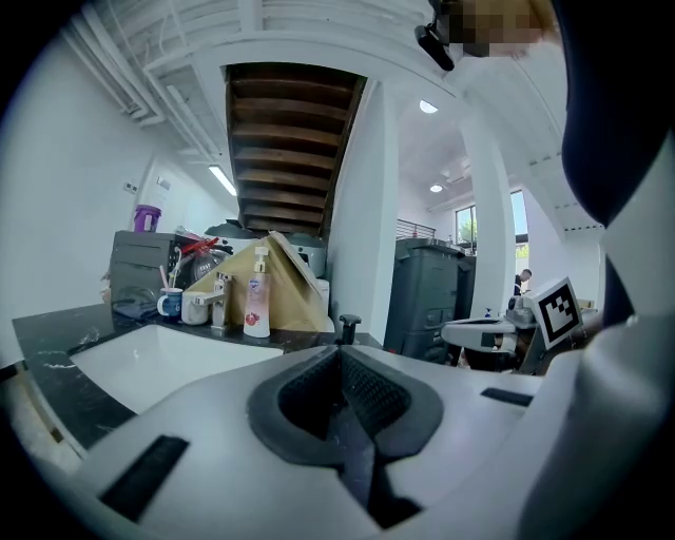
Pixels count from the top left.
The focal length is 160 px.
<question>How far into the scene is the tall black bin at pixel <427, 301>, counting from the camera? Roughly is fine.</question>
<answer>Depth: 906mm.</answer>
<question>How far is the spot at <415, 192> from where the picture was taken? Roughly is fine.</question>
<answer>About 4566mm.</answer>
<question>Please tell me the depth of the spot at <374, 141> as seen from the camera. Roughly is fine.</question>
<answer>That's 953mm.</answer>
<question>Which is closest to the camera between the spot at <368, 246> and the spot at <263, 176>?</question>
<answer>Looks like the spot at <368, 246>.</answer>
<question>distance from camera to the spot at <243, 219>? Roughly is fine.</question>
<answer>I'd estimate 2102mm.</answer>
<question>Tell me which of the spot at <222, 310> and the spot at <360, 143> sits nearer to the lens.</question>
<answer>The spot at <222, 310> sits closer.</answer>
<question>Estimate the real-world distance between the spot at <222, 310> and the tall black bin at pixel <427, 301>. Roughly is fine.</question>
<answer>Around 1036mm.</answer>
